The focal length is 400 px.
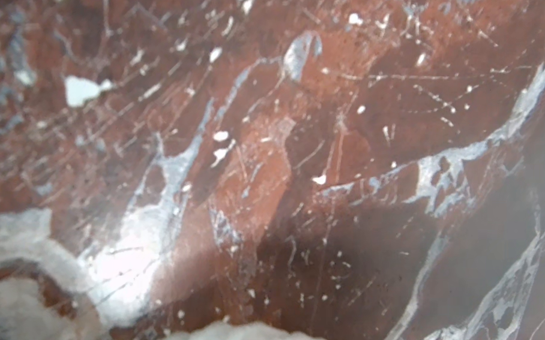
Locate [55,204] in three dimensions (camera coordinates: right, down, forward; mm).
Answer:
(-41, 6, 68)

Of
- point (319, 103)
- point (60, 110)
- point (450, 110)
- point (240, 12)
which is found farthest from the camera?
point (450, 110)

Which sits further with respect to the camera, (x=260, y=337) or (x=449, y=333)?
(x=449, y=333)

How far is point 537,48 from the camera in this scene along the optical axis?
6.89 inches

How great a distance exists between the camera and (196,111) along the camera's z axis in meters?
0.085

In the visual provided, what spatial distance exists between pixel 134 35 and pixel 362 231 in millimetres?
90

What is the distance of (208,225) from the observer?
94 mm

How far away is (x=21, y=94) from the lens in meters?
0.061

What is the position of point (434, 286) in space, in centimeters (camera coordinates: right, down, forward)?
(5.9, 4.3, 17.3)

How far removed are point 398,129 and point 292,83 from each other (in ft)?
0.150

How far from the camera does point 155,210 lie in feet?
0.273

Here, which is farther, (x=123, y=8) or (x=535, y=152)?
(x=535, y=152)

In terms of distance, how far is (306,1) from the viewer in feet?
0.322

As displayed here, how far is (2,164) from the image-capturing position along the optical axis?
6.1 centimetres

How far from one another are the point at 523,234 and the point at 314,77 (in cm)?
15.7

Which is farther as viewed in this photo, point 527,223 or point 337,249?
point 527,223

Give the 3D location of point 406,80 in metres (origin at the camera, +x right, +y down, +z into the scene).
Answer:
(0.036, -0.024, 0.129)

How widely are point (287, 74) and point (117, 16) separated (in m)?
0.042

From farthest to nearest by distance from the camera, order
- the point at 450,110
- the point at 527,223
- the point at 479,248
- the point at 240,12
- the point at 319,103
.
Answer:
1. the point at 527,223
2. the point at 479,248
3. the point at 450,110
4. the point at 319,103
5. the point at 240,12

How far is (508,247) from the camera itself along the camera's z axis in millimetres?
207

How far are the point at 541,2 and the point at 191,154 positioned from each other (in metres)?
0.142

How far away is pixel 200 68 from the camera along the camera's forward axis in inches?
3.28
